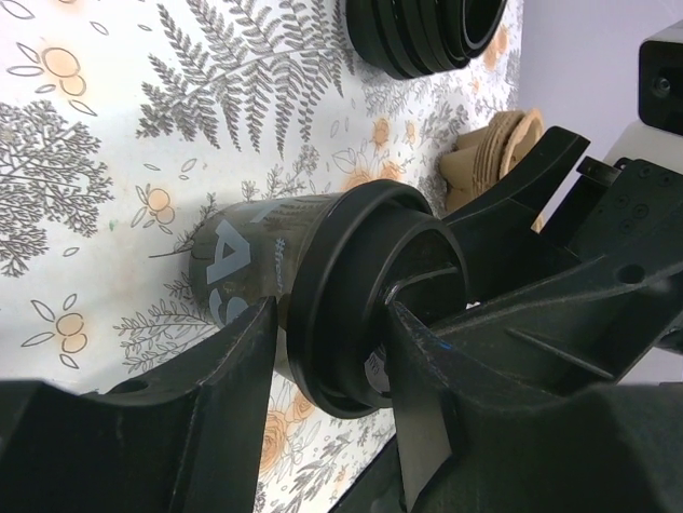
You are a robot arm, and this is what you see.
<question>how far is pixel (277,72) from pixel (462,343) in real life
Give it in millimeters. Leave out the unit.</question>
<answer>168</answer>
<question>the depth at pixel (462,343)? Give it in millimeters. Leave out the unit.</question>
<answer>157</answer>
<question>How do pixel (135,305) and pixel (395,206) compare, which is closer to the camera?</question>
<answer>pixel (395,206)</answer>
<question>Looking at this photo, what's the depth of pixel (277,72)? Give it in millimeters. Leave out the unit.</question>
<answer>226</answer>
